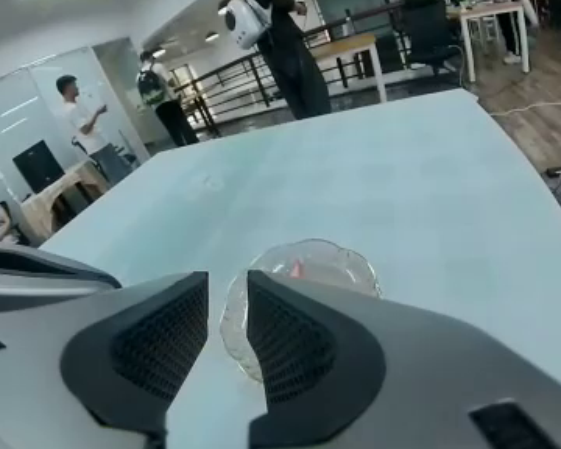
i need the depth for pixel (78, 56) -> ~2017 mm
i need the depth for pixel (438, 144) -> ~368 mm
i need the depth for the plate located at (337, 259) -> ~264 mm
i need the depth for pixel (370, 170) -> ~390 mm
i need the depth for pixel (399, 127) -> ~446 mm
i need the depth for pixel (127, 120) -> ~2974 mm
